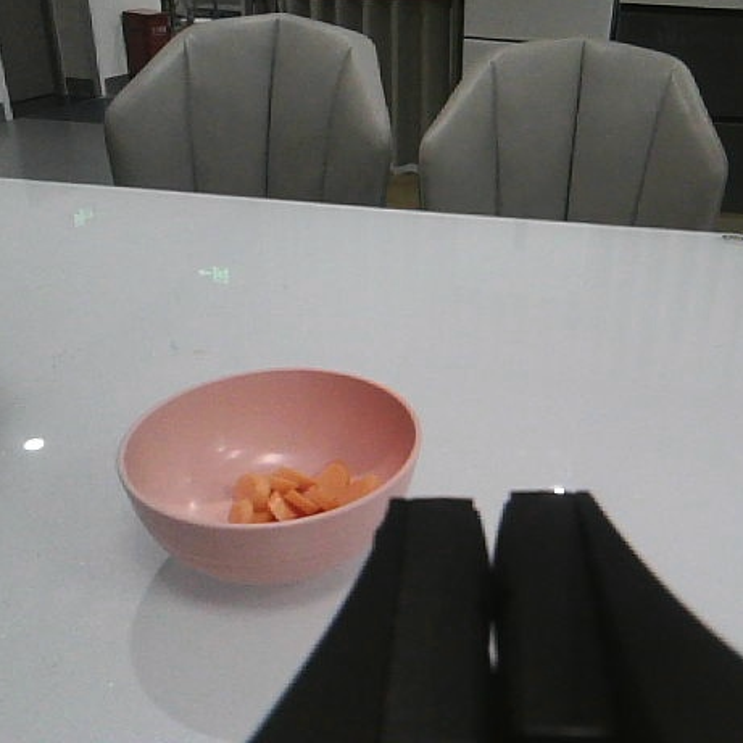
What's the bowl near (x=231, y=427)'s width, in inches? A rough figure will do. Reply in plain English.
The physical width of the bowl near (x=231, y=427) comes out to 5 in.
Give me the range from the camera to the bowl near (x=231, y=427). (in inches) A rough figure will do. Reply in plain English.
In camera coordinates, the bowl near (x=231, y=427) has a depth of 16 in.
